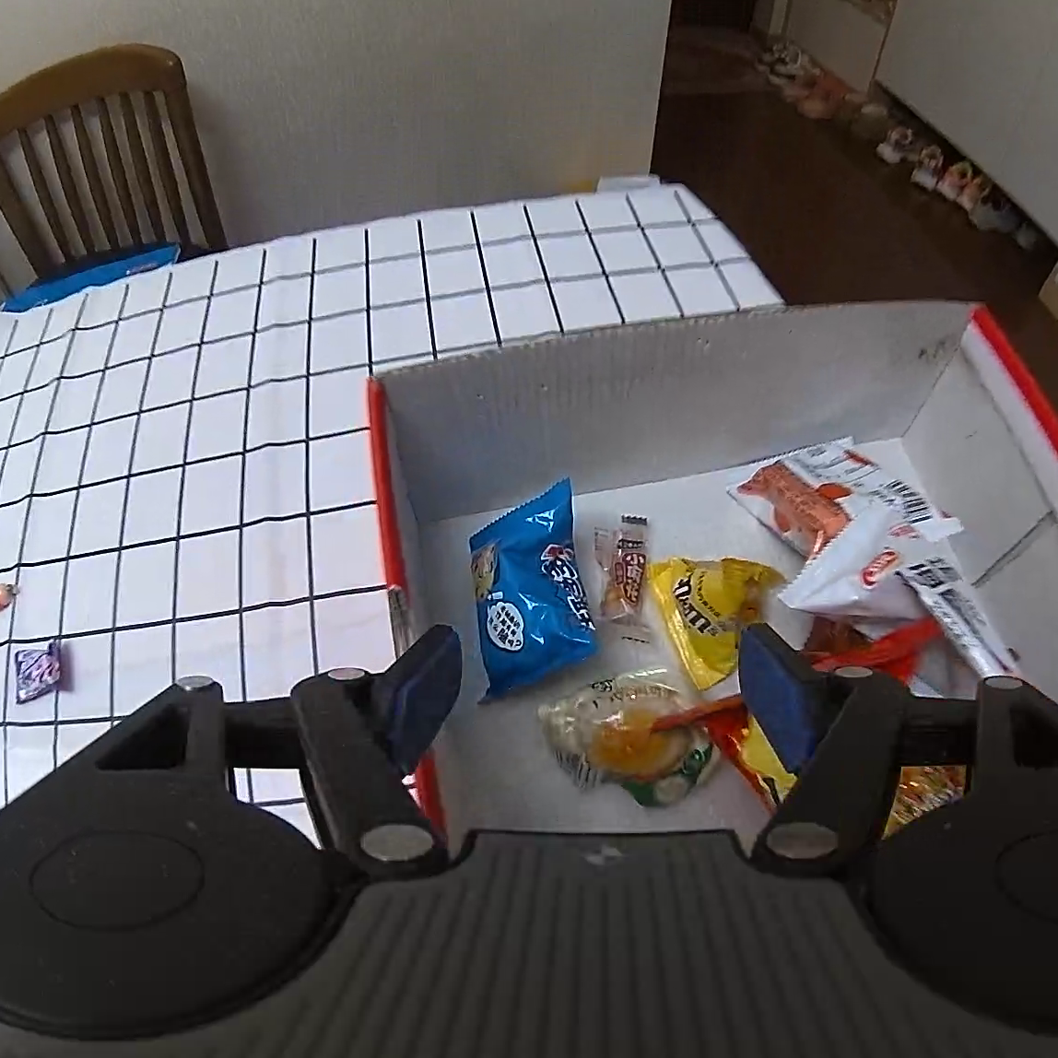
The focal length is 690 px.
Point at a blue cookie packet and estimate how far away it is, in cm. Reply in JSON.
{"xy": [534, 618], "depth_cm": 26.0}
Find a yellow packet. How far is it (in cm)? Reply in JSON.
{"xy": [708, 602], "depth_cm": 28.0}
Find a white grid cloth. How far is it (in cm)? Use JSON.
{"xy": [149, 452], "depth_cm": 34.4}
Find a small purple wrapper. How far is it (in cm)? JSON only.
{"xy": [37, 668], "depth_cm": 25.6}
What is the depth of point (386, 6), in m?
0.852
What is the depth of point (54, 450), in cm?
33.8
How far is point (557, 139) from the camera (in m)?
1.168
